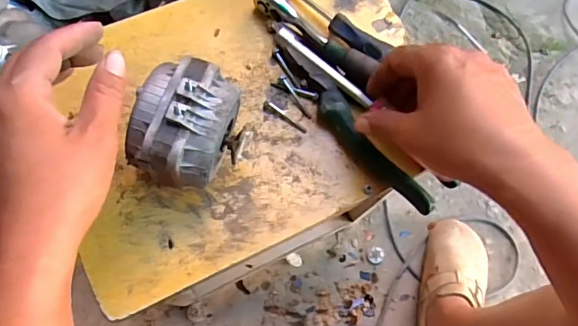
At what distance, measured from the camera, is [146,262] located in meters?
0.36

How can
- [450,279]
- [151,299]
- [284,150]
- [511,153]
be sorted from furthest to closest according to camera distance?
[450,279] > [284,150] > [151,299] > [511,153]

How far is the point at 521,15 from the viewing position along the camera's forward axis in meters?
1.03

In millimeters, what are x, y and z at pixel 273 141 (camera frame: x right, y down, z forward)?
(-13, -18, 403)

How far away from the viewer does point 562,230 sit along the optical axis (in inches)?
10.30

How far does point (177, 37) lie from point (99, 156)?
0.19 m

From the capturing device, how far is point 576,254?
0.26 metres

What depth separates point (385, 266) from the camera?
81.1 cm

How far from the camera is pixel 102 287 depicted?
1.153ft

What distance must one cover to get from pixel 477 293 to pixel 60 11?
0.82 metres

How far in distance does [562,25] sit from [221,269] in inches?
38.31

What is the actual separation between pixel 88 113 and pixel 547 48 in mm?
981

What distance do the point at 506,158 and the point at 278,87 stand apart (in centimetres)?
20.6

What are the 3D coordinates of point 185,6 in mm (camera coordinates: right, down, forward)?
(-93, -141, 429)

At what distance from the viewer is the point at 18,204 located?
0.24 metres

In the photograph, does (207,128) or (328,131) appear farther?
(328,131)

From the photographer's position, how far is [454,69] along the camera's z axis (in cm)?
29.7

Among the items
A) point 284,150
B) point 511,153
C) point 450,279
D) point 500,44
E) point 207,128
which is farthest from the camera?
point 500,44

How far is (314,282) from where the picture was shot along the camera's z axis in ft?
2.57

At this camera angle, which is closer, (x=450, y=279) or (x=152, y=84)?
(x=152, y=84)

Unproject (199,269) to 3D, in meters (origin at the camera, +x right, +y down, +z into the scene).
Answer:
(-0.068, 0.081, 0.364)

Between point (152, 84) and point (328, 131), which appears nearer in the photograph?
point (152, 84)

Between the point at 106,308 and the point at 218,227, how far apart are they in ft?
0.33
